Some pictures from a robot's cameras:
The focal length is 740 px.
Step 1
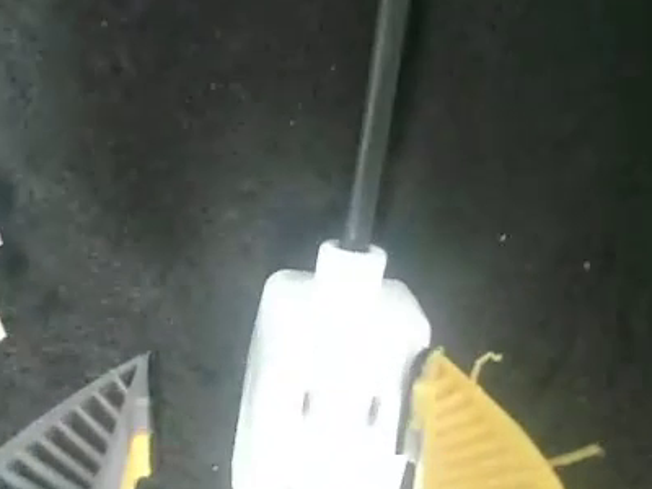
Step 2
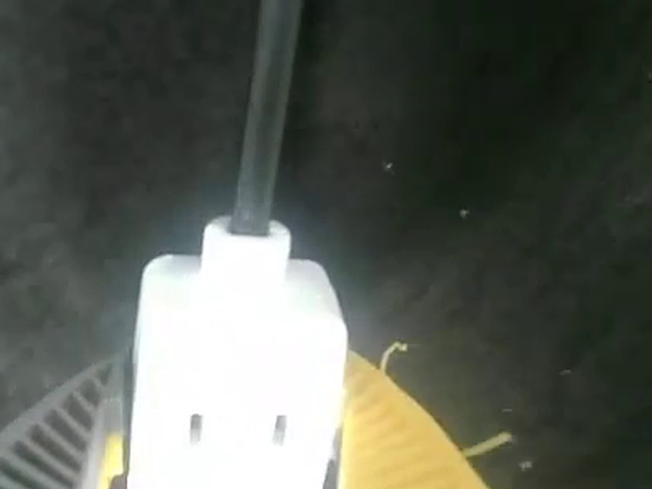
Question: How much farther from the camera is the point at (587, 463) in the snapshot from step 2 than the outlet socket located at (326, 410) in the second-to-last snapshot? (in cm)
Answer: 6.5 cm.

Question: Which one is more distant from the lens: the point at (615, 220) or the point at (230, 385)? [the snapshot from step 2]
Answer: The point at (615, 220).

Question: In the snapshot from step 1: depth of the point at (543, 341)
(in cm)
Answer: 14.9 cm.

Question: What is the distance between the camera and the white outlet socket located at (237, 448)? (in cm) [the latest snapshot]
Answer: 11.5 cm.

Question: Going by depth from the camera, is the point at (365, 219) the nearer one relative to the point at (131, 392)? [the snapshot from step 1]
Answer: No.

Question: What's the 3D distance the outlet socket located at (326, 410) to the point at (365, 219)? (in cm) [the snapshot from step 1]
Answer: 3.3 cm.

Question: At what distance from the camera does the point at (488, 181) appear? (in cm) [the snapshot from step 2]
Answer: 13.1 cm.

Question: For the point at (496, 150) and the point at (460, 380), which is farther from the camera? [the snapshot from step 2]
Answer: The point at (460, 380).

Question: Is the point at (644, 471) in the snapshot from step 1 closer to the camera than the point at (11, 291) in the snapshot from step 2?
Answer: No.

